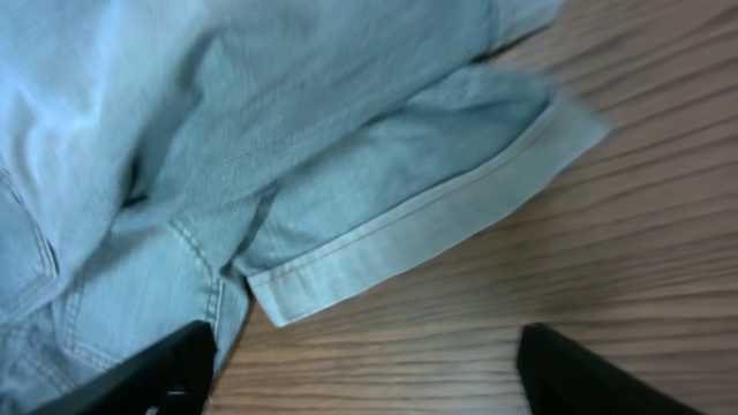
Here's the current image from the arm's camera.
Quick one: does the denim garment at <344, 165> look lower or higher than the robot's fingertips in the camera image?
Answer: higher
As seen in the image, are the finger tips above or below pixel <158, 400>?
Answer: above
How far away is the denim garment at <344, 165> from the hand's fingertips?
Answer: approx. 12.8 centimeters
